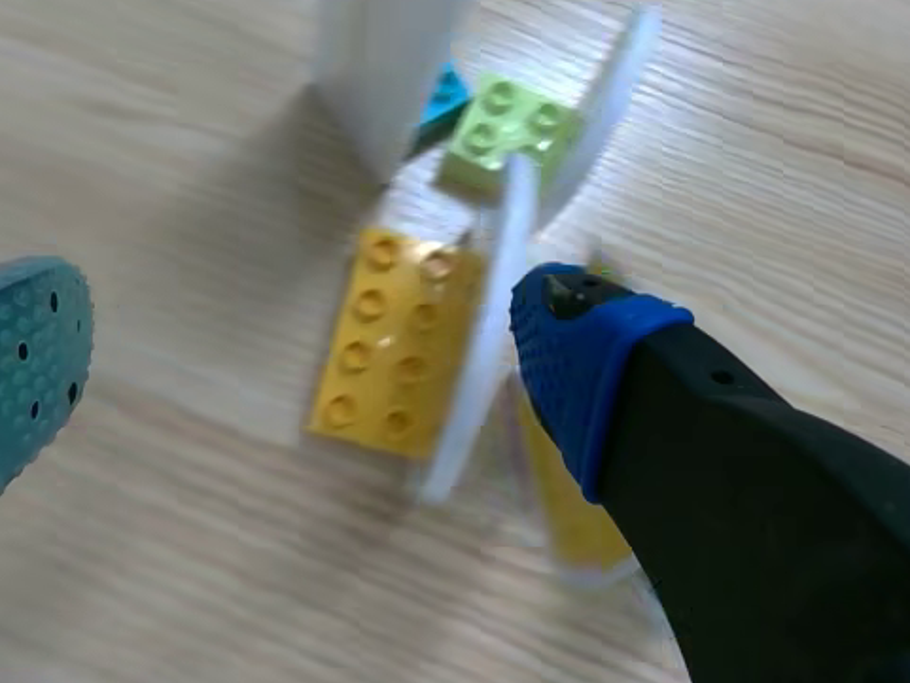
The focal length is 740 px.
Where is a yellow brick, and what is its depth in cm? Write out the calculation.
Pixel: (388, 341)
Opposite edges: (367, 447), (428, 238)
Apparent size = √((428 - 367)² + (447 - 238)²) = 218 px
True size ≈ 6.8 cm
Depth = focal length · true size / apparent size = 740 · 6.8 / 218 = 23.1 cm
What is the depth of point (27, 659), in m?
0.22
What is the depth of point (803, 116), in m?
0.28
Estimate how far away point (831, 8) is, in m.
0.29
